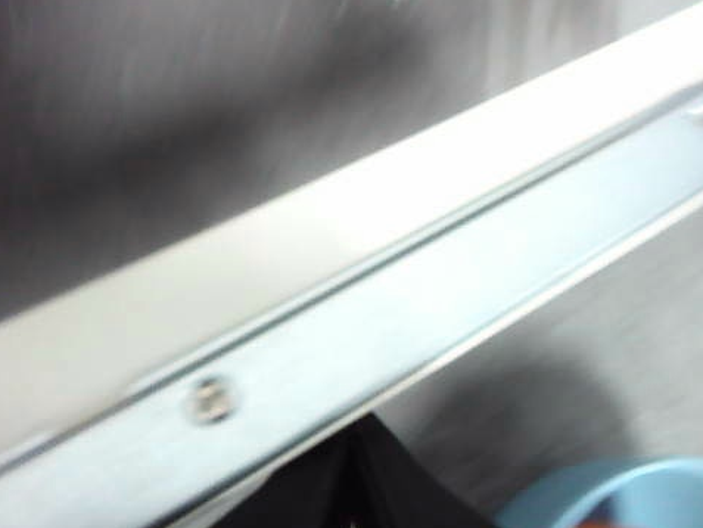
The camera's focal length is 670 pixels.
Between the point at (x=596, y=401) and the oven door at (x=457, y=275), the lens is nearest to the oven door at (x=457, y=275).
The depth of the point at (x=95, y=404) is 4 in.
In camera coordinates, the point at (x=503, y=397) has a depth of 9 in.
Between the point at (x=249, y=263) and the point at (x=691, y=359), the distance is 9 in.
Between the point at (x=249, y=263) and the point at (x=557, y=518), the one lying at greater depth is the point at (x=557, y=518).
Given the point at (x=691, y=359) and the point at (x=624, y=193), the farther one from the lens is the point at (x=691, y=359).
